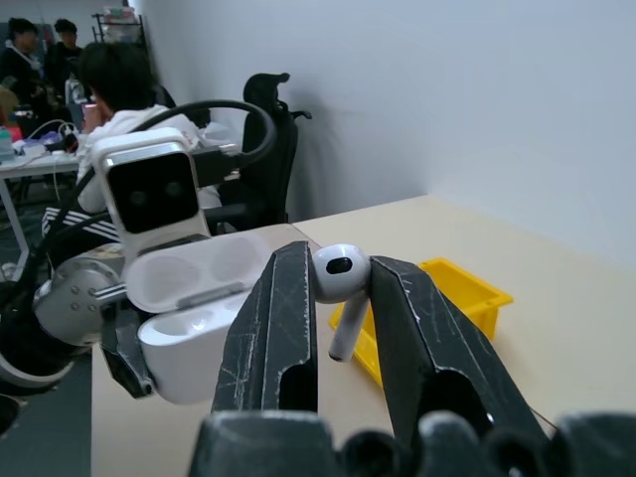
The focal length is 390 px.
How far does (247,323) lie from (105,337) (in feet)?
0.366

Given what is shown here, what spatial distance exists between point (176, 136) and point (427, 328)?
0.171 metres

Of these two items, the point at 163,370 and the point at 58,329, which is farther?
the point at 58,329

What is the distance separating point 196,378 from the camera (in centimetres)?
12.8

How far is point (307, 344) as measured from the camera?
6.2cm

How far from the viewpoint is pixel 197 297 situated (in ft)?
0.505

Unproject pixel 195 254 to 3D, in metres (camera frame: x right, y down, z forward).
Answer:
(-0.052, 0.009, 0.173)

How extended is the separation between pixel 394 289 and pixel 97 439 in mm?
395

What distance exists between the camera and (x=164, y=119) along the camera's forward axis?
0.879ft

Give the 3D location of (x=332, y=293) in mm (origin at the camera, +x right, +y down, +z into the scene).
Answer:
(5, 14, 97)

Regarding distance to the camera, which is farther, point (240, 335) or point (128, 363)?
point (128, 363)

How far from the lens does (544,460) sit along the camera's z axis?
0.050 meters

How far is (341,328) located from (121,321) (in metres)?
0.096

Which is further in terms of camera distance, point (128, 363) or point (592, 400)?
point (592, 400)

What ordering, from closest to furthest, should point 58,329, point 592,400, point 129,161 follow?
point 129,161, point 58,329, point 592,400

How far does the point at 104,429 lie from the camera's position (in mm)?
369

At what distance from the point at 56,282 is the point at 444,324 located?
0.908 feet

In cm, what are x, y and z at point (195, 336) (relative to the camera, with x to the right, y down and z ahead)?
(-3.9, 3.3, 12.7)

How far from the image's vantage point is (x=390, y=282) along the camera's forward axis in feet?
0.271

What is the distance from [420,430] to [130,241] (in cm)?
18.2

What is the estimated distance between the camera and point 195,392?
0.422 ft

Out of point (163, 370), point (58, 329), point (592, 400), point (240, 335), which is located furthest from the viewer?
point (592, 400)

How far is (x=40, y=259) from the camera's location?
0.250 meters
